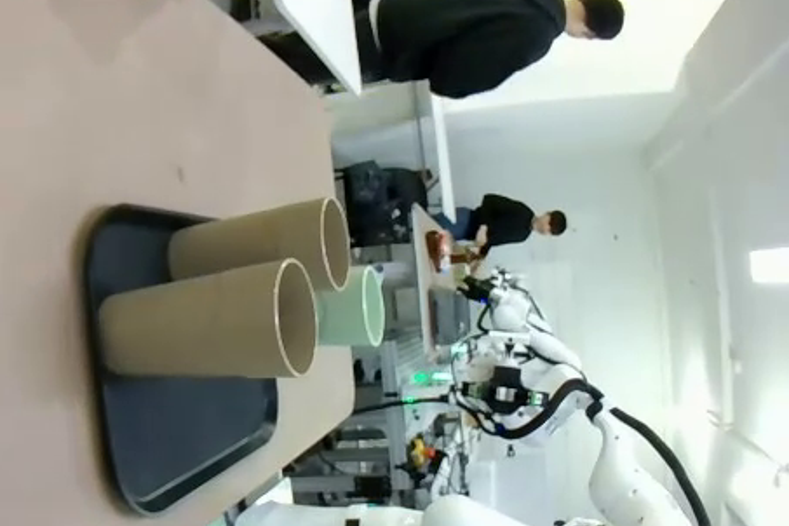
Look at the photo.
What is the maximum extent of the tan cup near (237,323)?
around 6.7 inches

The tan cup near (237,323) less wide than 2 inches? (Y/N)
N

